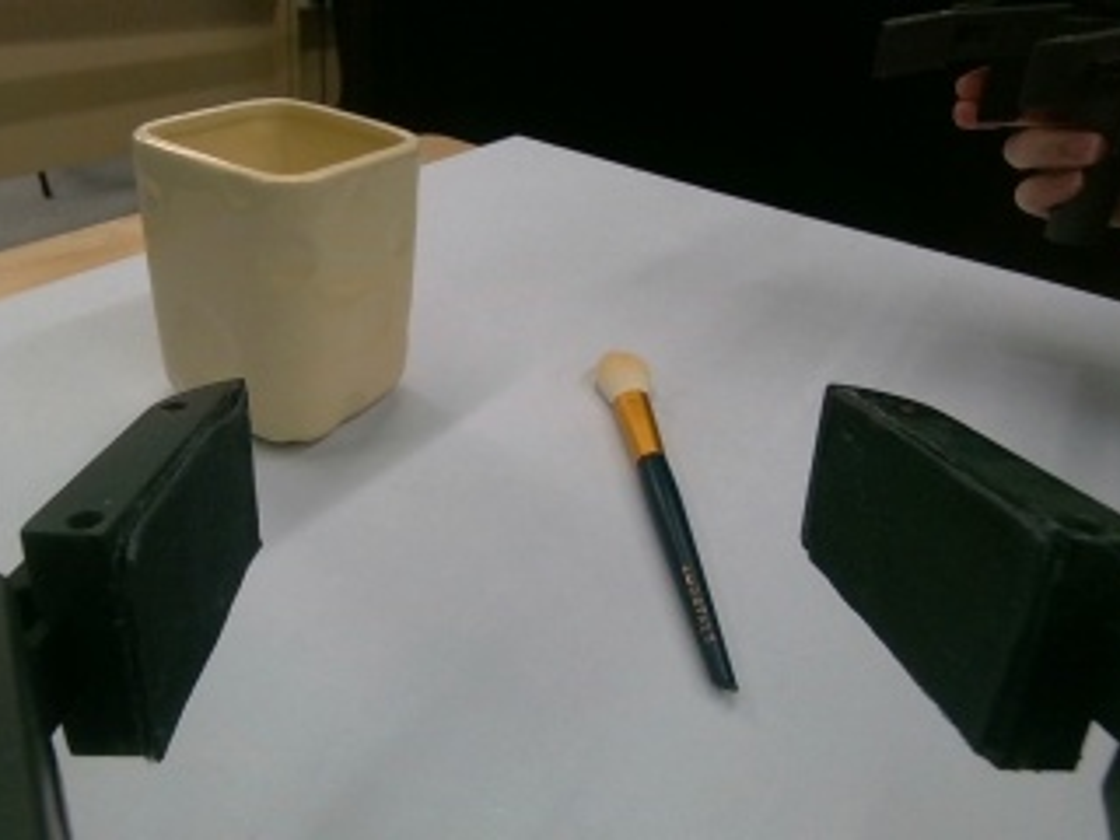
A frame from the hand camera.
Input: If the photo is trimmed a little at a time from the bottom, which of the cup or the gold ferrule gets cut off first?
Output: The gold ferrule
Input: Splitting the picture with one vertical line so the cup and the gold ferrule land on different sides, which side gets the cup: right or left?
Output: Left
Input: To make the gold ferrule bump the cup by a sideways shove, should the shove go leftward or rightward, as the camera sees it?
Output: Leftward
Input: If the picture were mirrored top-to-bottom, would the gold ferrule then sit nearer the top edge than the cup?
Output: Yes
